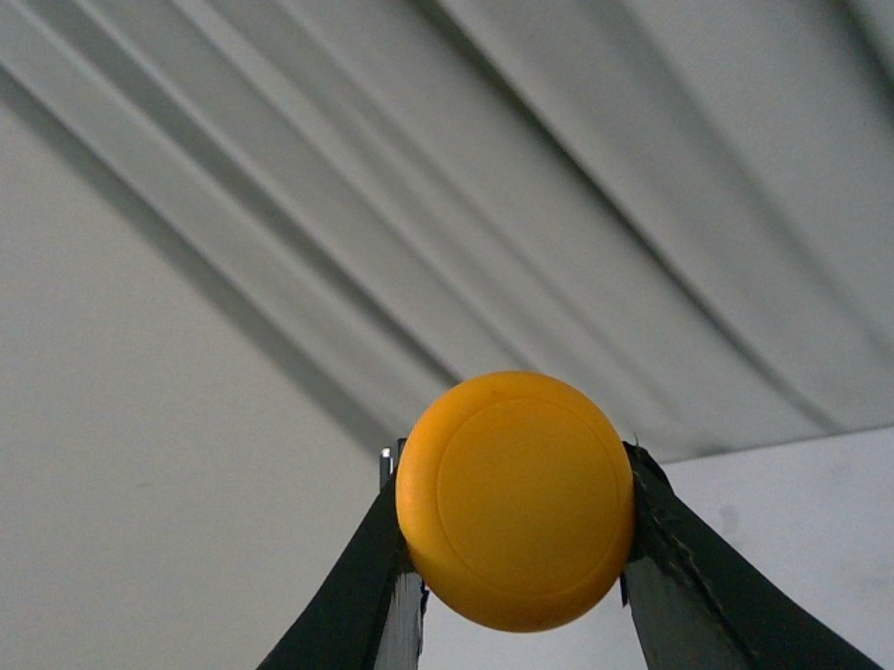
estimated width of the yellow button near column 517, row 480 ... 1.4 in.
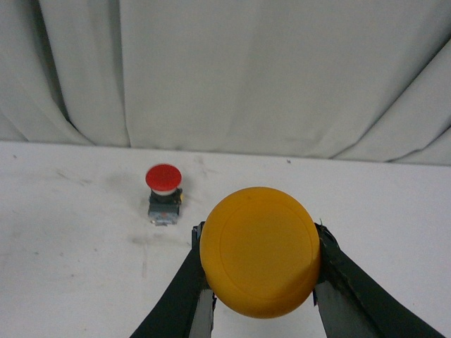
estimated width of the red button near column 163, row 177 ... 1.5 in.
